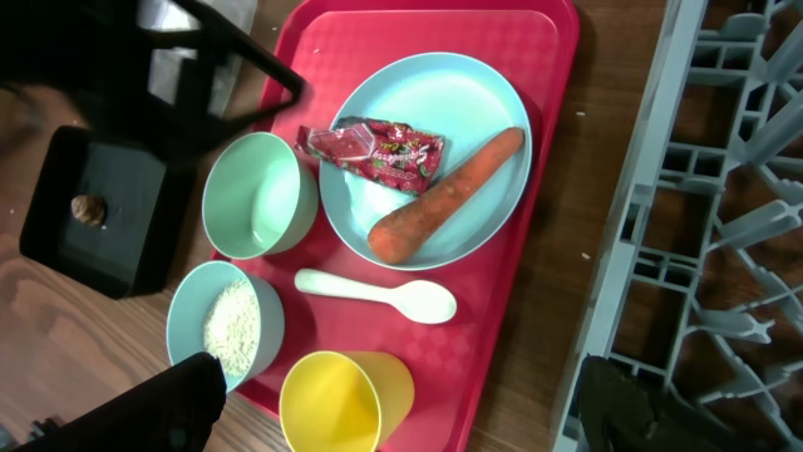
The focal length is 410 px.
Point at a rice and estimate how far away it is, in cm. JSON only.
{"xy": [232, 318], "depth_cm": 39.3}
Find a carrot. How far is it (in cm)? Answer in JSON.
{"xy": [410, 224], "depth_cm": 30.6}
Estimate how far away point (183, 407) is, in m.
0.078
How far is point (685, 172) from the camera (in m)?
0.260
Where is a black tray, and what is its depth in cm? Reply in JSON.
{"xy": [116, 256], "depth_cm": 51.3}
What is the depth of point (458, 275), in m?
0.322
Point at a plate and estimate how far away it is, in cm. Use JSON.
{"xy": [439, 92], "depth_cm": 35.3}
